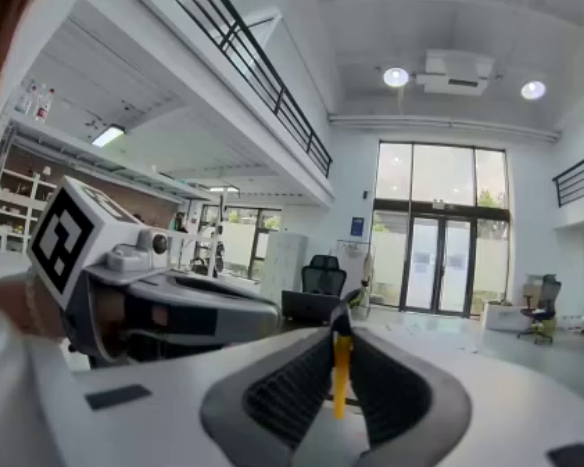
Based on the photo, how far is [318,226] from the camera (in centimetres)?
485.2

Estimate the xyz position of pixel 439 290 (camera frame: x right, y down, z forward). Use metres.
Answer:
(3.128, 1.313, 3.756)

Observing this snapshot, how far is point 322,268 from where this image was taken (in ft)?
7.35

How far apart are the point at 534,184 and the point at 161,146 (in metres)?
7.73

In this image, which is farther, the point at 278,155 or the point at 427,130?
the point at 427,130

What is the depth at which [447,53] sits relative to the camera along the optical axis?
232.4cm

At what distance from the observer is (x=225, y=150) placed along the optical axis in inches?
126.62

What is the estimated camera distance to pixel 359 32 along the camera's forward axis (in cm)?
289.1

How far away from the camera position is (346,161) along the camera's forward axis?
188.00 inches

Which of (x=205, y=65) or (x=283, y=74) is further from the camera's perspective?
(x=283, y=74)

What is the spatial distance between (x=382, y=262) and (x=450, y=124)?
3.66 m

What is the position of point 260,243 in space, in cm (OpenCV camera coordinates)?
(-85.9, 26.2, 574.1)

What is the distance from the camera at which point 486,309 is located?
9.333 feet

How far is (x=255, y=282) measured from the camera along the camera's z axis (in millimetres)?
5563

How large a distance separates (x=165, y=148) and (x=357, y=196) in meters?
3.94

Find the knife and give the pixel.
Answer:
[340, 376]

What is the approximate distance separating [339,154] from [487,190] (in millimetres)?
3800
